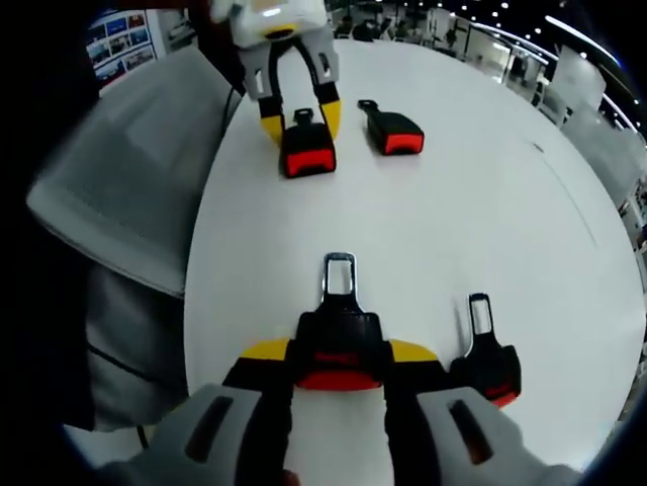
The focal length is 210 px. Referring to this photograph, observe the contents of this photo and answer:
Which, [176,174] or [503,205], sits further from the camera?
[176,174]

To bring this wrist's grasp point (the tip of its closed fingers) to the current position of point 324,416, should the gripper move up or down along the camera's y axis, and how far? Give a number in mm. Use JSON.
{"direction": "down", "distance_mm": 45}

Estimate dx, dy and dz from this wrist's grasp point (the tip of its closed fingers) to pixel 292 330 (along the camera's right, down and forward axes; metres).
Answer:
(-0.029, -0.007, 0.009)

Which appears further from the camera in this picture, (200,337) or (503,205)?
(503,205)

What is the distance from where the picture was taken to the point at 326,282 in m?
0.145

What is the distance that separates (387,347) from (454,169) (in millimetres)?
211

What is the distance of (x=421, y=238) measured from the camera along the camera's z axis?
0.164m

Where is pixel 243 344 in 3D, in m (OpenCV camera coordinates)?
(-0.061, 0.067, 0.130)

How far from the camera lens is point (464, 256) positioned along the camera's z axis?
0.154 metres

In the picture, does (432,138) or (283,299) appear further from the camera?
(432,138)

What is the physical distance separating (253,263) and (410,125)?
21.5 cm

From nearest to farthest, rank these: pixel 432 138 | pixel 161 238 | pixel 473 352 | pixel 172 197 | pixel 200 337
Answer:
1. pixel 473 352
2. pixel 200 337
3. pixel 161 238
4. pixel 172 197
5. pixel 432 138

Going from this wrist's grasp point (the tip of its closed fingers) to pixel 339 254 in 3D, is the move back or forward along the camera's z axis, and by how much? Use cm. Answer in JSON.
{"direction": "forward", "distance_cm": 3.0}

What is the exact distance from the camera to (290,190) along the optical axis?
19.5 centimetres

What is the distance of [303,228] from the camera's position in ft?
0.571

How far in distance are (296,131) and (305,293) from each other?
16.4 centimetres

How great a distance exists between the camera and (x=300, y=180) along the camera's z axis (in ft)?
0.661

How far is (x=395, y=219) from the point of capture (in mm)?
174

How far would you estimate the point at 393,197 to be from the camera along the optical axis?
0.186 metres

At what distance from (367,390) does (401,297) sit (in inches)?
2.69

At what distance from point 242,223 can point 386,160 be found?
0.525 ft

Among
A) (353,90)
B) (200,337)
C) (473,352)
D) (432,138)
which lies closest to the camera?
(473,352)

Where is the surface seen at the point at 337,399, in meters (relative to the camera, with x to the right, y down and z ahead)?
(0.005, 0.095, 0.111)

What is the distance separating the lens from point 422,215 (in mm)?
175

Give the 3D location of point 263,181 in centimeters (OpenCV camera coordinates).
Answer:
(-6.8, -6.8, 20.5)

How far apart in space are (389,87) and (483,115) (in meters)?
0.209

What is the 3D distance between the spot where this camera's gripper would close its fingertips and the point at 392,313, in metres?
0.044
